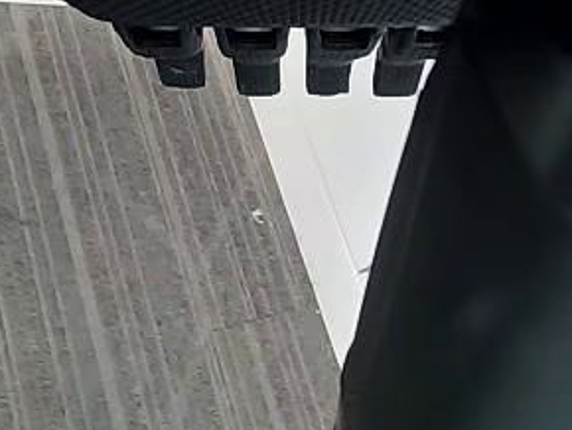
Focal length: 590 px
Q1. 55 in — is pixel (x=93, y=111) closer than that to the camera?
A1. Yep

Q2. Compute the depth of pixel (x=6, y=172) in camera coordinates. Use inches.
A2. Around 24.4 in

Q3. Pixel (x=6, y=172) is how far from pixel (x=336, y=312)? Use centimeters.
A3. Around 40.7 cm

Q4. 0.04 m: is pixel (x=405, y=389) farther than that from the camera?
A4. Yep

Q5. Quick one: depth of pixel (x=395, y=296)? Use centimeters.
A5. Around 6.2 cm

